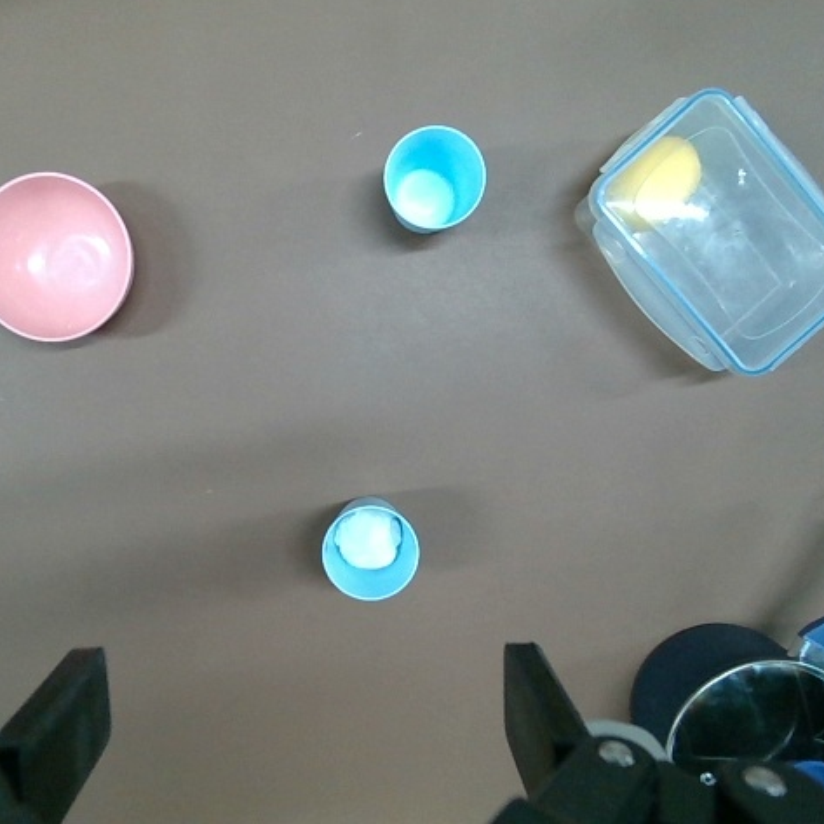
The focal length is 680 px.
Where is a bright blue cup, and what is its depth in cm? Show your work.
Pixel: (436, 171)
Edges: (388, 201), (480, 155)
Apparent size = √((480 − 388)² + (201 − 155)²) = 103 px
Real size ≈ 8.1 cm
Depth = focal length × real size / apparent size = 680 × 8.1 / 103 = 53.5 cm
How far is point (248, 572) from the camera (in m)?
0.613
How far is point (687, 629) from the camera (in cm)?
61.6
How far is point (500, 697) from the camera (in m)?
0.625
